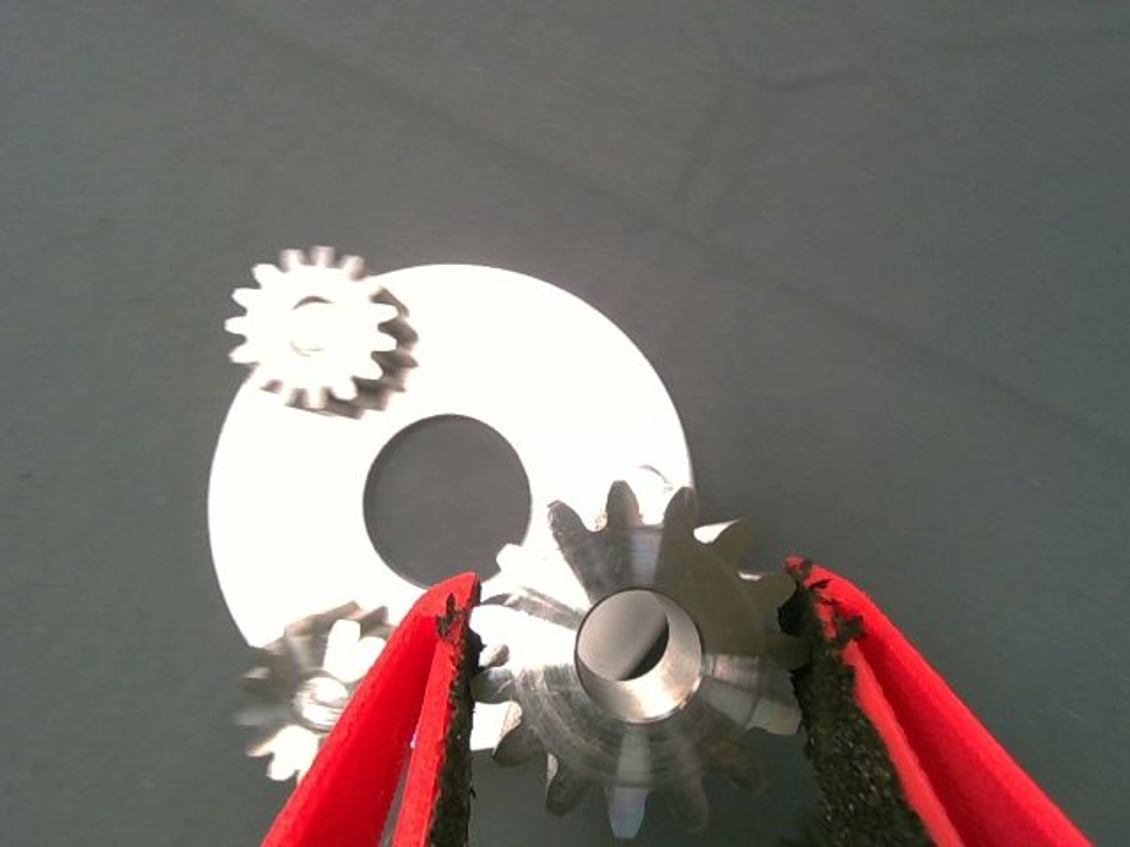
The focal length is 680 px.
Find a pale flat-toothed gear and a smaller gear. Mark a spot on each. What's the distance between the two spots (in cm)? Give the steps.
Pale flat-toothed gear: at (641, 666), depth ≈ 8.6 cm
Smaller gear: at (311, 669), depth ≈ 16.7 cm
Difference across the image ≈ 8.0 cm
Depth difference = 16.7 − 8.6 = 8.1 cm
Total distance = √(difference across the image² + depth difference²) = √(8.0² + 8.1²) = 11.4 cm
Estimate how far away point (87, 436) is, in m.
0.200
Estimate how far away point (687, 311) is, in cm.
20.6
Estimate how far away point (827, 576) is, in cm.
8.8
